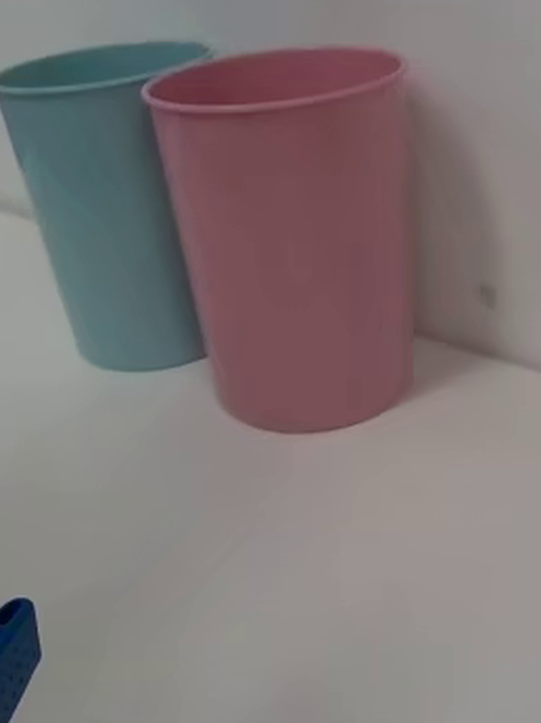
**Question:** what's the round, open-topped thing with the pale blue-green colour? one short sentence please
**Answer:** it's a plain bin or cup-like container.

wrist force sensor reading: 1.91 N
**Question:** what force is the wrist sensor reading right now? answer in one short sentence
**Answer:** the wrist force sensor reads 1.91 N.

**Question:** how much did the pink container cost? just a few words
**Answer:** can't tell from the photo

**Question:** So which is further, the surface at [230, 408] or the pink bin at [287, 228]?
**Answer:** the surface at [230, 408]

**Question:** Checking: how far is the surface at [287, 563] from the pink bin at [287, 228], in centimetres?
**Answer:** Just about 19.3 cm.

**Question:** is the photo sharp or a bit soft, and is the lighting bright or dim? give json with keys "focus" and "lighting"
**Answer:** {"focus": "a bit soft", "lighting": "dim"}

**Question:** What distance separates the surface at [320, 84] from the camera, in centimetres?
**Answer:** Somewhere near 58.0 cm.

